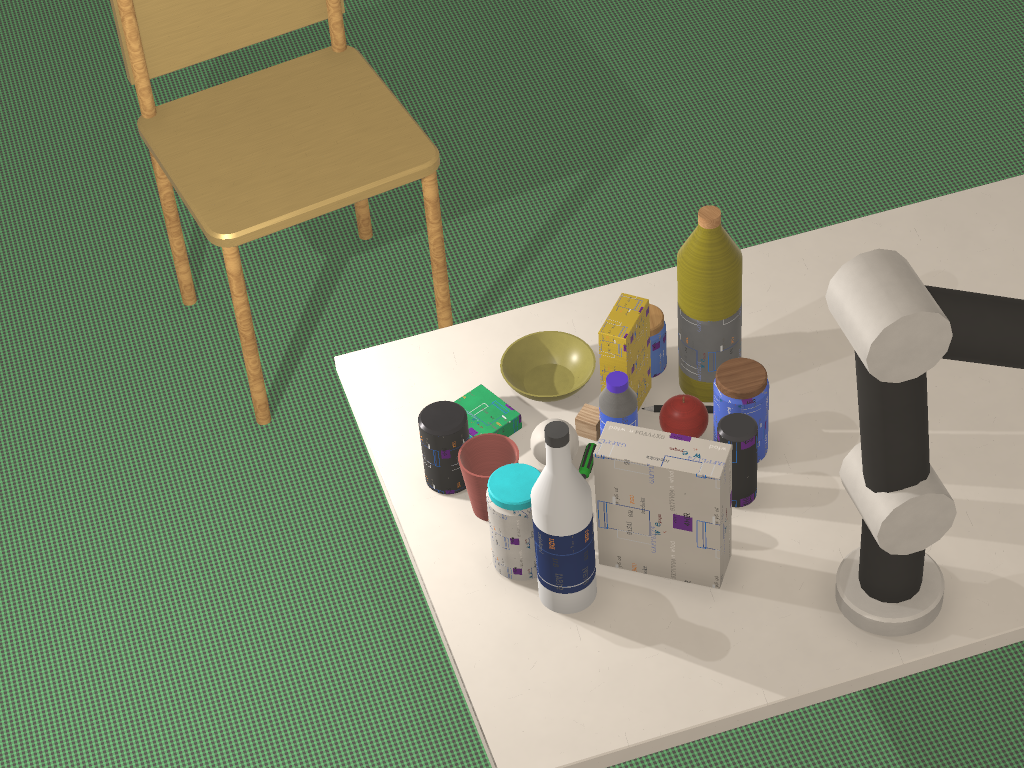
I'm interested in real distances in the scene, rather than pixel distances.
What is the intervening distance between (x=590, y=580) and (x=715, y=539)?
0.555 ft

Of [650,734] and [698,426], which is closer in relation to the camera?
[650,734]

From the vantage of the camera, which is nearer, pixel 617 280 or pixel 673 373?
pixel 673 373

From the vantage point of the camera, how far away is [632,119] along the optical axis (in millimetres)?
4782

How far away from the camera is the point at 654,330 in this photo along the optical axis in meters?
3.172

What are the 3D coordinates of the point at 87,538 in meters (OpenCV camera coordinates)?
(-0.750, 0.273, 4.022)

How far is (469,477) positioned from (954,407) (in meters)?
0.695

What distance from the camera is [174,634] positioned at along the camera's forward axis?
151.62 inches

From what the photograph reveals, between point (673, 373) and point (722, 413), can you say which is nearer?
point (722, 413)

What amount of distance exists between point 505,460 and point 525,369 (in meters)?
0.237

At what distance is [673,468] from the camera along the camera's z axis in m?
2.819

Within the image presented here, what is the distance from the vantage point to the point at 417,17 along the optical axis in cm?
509.5

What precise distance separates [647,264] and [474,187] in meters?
0.432

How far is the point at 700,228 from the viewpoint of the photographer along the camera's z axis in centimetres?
301.7

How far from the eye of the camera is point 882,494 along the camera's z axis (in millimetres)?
2732

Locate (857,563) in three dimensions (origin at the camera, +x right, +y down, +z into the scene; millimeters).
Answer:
(443, 230, 2920)

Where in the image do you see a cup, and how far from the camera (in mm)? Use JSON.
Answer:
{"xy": [482, 464], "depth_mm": 3064}

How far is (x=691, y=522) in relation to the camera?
113.24 inches

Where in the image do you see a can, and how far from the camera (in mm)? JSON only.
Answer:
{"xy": [443, 445], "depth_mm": 3028}
